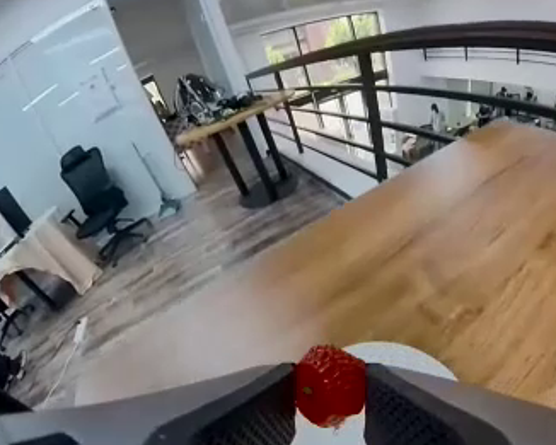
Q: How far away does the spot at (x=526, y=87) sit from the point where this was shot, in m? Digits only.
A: 3.41
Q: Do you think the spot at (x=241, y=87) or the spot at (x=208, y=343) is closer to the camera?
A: spot at (x=208, y=343)
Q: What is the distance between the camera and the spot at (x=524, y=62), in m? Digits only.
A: 3.19
